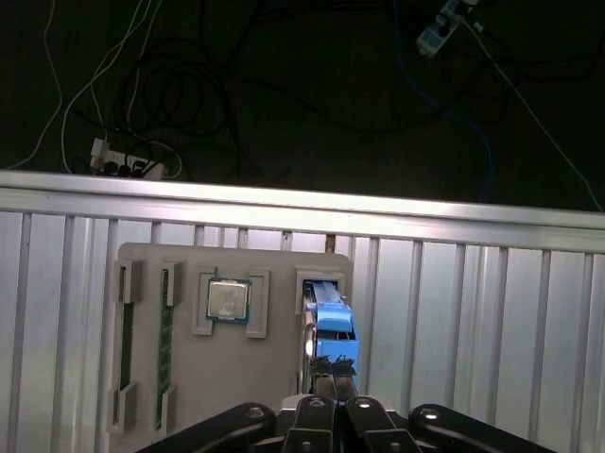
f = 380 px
### What's the depth of the grey tray at <274, 377> in this frame? Roughly is fine.
Approximately 330 millimeters.

### What's the distance to the disk at <334, 326> from the camera position? Roughly is fine.
Approximately 187 millimeters.

### is the point at <287, 82> further away than 2000 millimeters from cam
No.

### Estimate, in the real 3D scene, the distance from the disk at <334, 326> to the point at <207, 429>. Roughly is fine.
Approximately 101 millimeters.

